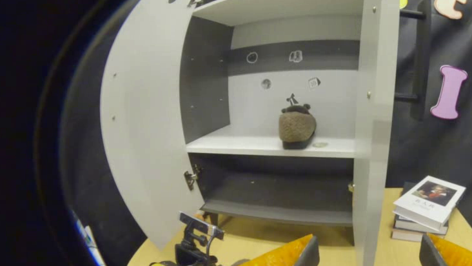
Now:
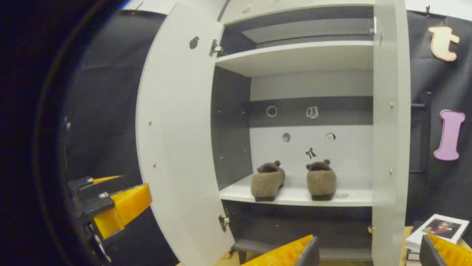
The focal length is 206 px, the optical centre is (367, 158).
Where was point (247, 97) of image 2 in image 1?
[227, 45]
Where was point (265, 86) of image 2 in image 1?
[247, 33]
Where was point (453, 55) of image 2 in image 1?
[459, 14]
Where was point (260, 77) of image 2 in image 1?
[243, 26]
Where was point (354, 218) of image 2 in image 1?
[334, 173]
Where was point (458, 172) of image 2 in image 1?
[455, 133]
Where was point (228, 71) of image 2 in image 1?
[207, 20]
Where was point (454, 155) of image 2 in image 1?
[453, 114]
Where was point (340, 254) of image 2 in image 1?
[318, 218]
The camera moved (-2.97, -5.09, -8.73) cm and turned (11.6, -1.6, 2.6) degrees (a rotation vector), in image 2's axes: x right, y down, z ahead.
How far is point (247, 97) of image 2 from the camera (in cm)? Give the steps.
Same point in image 1: (227, 45)
Lens distortion: too large to triangulate
Depth ≈ 66.5 cm
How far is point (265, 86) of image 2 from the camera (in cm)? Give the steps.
Same point in image 1: (247, 33)
Lens distortion: too large to triangulate
Depth ≈ 69.5 cm
